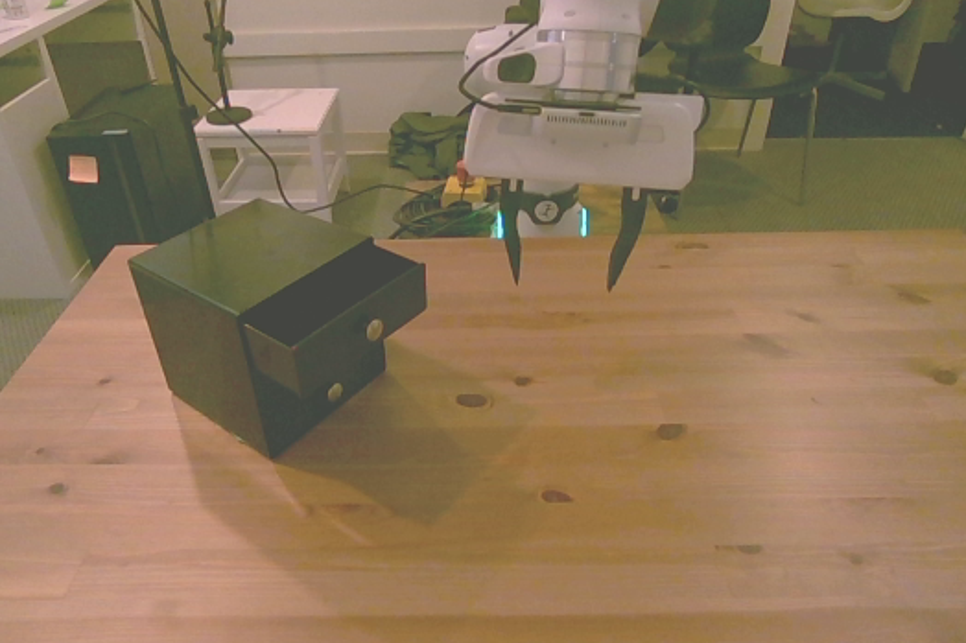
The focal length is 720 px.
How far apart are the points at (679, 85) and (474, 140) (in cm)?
17.6
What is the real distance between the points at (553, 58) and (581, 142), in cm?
7.6
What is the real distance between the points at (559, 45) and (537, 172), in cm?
10.6
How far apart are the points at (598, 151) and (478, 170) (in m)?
0.10
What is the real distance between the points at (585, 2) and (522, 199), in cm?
16.8
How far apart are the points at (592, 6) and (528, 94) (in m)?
0.08
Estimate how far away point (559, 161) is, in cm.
61.9
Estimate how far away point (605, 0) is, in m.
0.56
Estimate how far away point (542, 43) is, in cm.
59.2
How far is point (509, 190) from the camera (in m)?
0.64
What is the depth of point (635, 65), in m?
0.58
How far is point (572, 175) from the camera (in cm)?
62.1
